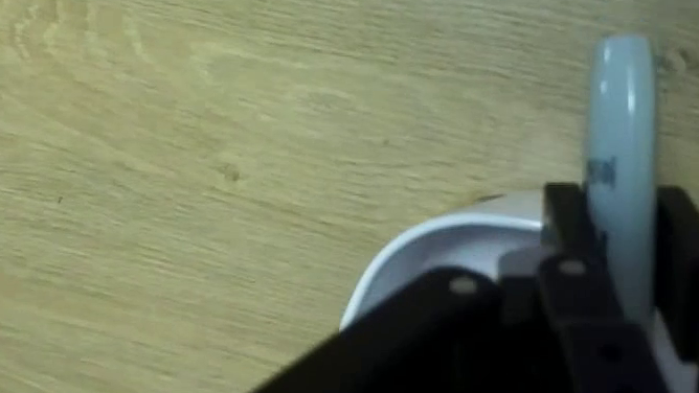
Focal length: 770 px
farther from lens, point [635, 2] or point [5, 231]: Point [5, 231].
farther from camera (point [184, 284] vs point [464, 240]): Point [184, 284].
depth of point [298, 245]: 33.4 cm.
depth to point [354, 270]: 32.8 cm.
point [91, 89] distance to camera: 35.1 cm.
